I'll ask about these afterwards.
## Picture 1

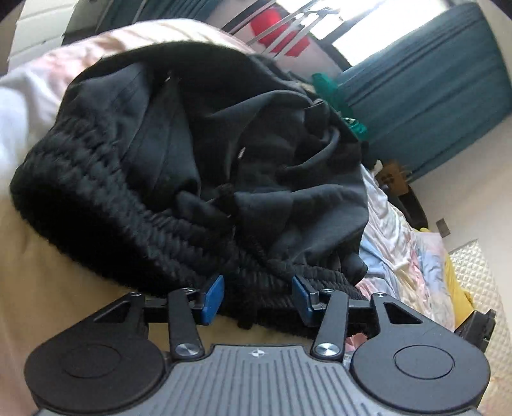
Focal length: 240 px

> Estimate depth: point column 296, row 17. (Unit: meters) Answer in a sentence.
I'd estimate 1.026 m.
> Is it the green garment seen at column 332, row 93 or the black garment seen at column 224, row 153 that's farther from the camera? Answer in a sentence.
It would be the green garment.
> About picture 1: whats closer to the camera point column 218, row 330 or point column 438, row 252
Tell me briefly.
Going with point column 218, row 330.
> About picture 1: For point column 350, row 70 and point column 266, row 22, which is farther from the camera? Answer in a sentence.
That's point column 350, row 70.
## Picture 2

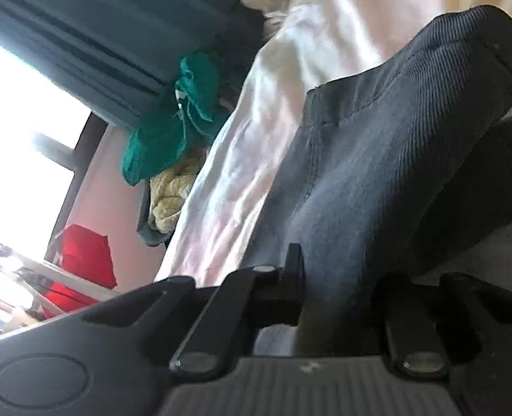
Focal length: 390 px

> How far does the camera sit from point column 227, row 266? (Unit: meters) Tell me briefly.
Depth: 0.423 m.
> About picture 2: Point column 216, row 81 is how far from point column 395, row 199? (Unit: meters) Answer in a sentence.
The distance is about 1.218 m.
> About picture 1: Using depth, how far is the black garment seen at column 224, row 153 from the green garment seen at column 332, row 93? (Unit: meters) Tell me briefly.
Just about 1.683 m.
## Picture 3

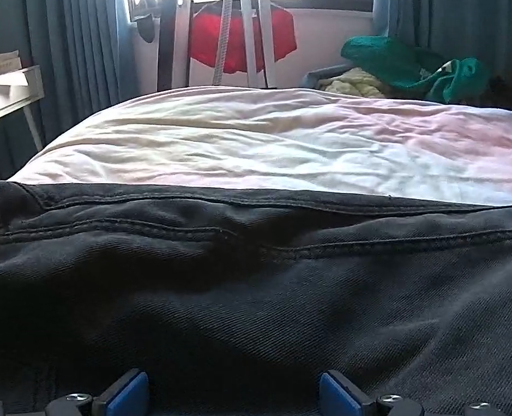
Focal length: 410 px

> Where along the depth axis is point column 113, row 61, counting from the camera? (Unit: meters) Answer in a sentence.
I'd estimate 1.775 m.
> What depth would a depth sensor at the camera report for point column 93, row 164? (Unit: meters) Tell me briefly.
Depth: 0.495 m.
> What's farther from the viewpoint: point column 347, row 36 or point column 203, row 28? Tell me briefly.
point column 347, row 36
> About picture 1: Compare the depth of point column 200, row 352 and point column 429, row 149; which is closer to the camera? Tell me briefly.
Looks like point column 200, row 352.
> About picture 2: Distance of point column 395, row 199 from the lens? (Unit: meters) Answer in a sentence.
That's 0.088 m.
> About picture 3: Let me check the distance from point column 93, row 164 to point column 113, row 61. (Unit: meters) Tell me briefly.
Estimated: 1.507 m.
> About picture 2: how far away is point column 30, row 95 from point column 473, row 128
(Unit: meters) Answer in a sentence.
It's about 2.041 m.
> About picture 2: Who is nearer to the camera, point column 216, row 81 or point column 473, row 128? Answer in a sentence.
Point column 473, row 128 is closest.
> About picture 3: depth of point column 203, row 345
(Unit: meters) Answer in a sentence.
I'd estimate 0.168 m.
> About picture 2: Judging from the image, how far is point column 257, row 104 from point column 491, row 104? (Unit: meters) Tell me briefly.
Roughly 0.430 m in a straight line.
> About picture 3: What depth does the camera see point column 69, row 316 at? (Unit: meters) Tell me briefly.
0.182 m or so.
